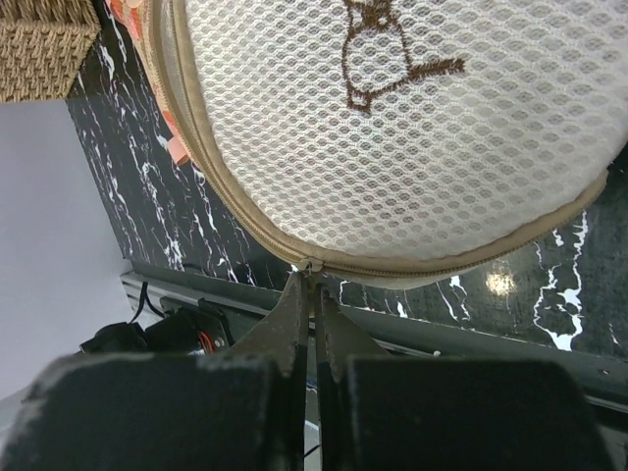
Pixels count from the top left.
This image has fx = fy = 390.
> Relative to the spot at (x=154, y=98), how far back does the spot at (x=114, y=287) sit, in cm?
34.0
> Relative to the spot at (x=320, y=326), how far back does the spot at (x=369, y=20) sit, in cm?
2.5
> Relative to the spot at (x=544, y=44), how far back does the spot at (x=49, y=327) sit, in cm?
59.2
